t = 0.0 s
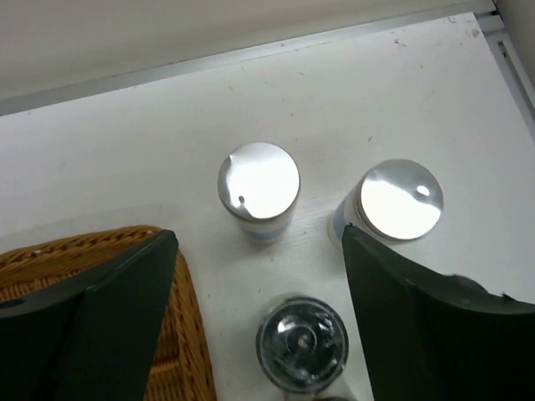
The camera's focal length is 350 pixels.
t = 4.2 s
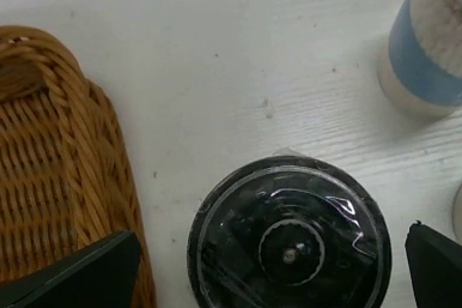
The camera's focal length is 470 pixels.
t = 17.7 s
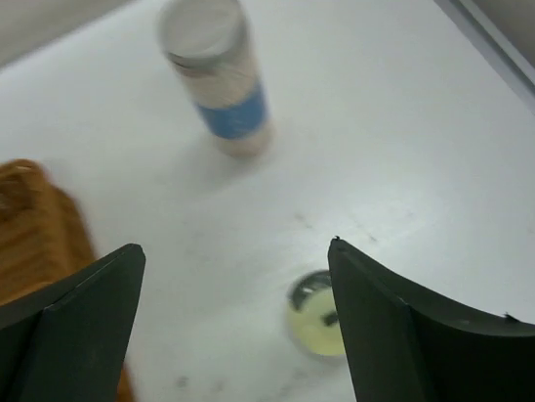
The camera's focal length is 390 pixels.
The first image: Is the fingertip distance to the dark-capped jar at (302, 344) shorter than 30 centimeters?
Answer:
yes
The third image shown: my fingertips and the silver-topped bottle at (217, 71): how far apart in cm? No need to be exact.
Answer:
14 centimeters
